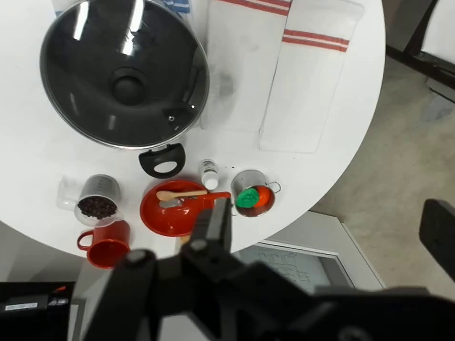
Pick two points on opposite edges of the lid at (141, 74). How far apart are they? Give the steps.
Actual size ≈ 24.0 cm
Edges: (40, 74), (208, 74)
Size in pixels = 208 − 40 = 168 px
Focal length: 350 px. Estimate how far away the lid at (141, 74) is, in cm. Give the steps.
Depth = focal length × actual size ÷ size in pixels = 350 × 24.0 ÷ 168 = 50.0 cm
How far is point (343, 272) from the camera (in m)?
1.446
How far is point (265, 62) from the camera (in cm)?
68.0
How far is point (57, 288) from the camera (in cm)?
104.5
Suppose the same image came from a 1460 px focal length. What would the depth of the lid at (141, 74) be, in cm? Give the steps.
Depth = focal length × actual size ÷ size in pixels = 1460 × 24.0 ÷ 168 = 208.6 cm
